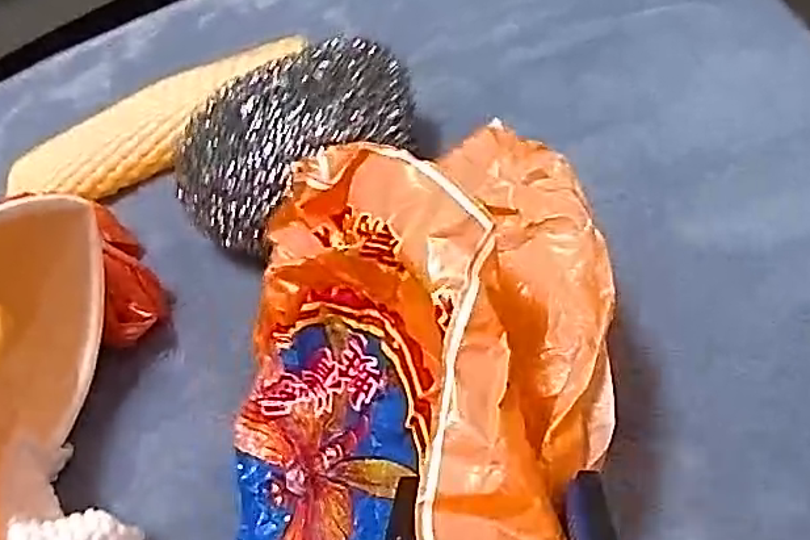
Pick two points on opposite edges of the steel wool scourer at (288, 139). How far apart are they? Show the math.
Physical size ≈ 7.9 cm
Edge pixels: (188, 212), (399, 60)
Apparent size = sqrt((399 - 188)^2 + (212 - 60)^2) = 260 px
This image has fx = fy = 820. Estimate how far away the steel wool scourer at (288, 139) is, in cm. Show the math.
Depth = focal length * physical size / apparent size = 820 * 7.9 / 260 = 24.9 cm
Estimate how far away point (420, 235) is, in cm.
13.5
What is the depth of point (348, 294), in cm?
14.6
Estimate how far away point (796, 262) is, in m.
0.196
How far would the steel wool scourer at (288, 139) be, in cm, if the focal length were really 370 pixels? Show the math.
Depth = focal length * physical size / apparent size = 370 * 7.9 / 260 = 11.2 cm
